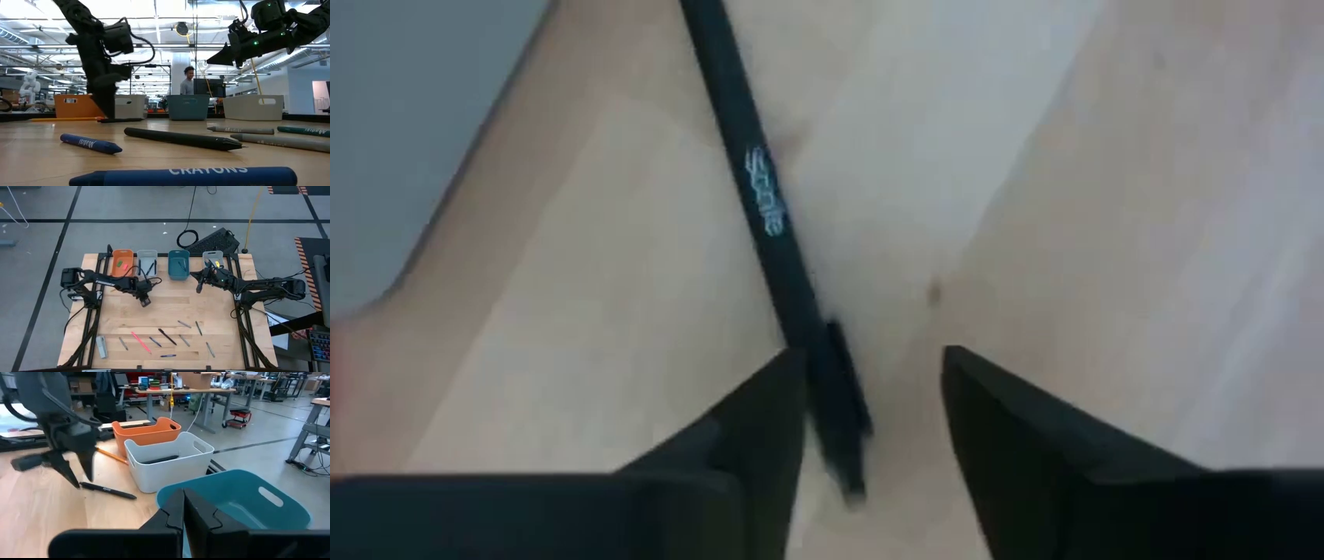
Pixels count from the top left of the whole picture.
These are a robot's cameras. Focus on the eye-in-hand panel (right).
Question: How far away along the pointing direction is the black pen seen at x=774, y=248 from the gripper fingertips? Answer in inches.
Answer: About 0.6 in

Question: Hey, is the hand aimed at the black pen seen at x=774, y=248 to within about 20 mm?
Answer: No

